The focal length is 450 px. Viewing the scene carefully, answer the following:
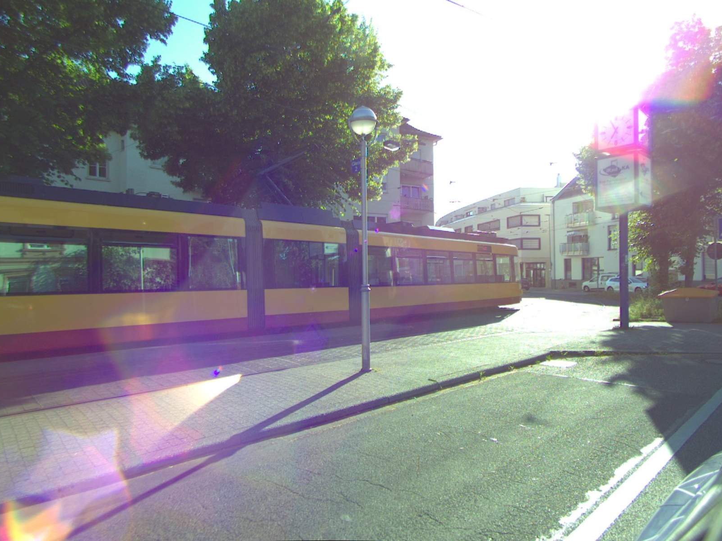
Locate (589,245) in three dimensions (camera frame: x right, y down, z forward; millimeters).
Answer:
(24557, -2662, 50264)

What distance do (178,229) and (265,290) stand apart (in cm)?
258

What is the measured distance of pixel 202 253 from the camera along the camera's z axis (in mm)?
10509

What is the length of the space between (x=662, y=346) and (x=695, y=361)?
1331 millimetres

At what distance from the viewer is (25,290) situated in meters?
7.65

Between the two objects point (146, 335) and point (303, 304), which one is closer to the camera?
point (146, 335)

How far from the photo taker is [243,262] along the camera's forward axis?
1098 cm

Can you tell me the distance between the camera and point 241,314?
10736 millimetres

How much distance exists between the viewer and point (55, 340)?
7971 millimetres

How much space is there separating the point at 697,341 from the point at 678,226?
489 inches

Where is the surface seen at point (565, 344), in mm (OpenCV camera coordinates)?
(3976, 1394, 9079)

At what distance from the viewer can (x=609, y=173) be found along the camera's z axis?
1189 centimetres

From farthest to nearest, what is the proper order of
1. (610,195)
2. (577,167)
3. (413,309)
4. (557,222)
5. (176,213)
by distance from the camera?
(557,222) > (577,167) > (413,309) > (610,195) > (176,213)

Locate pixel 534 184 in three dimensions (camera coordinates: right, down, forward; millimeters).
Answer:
(23959, -11575, 64068)

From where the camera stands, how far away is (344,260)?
534 inches

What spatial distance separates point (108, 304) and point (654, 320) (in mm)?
14791

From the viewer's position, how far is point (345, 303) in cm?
1317

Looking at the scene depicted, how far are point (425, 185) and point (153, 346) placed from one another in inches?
1304

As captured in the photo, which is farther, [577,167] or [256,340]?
[577,167]

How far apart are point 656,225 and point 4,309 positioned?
88.4 ft

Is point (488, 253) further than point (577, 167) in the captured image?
No

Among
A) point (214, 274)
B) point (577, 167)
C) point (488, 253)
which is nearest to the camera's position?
point (214, 274)

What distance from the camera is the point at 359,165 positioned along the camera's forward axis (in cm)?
680
